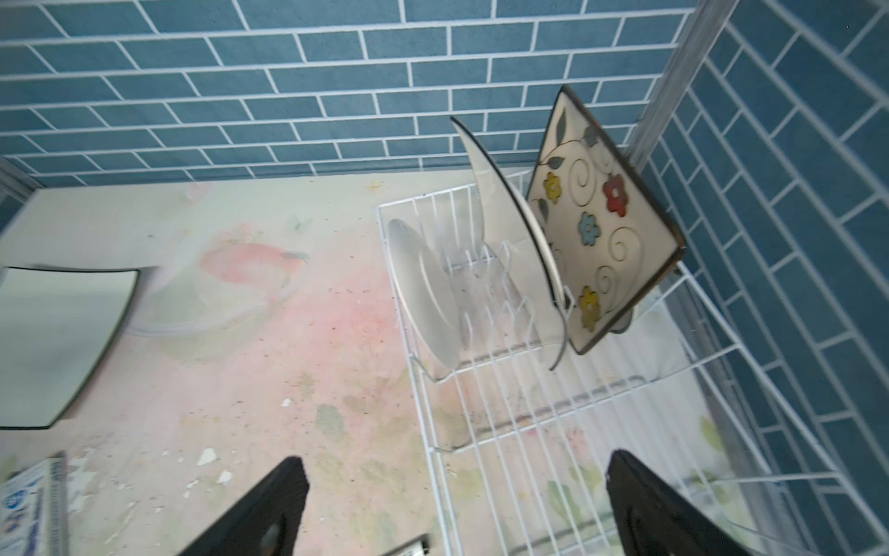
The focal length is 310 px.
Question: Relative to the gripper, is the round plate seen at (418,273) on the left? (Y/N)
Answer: Y

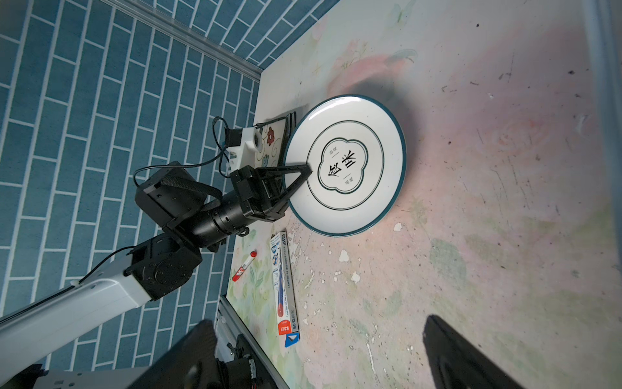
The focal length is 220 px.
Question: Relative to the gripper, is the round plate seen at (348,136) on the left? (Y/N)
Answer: N

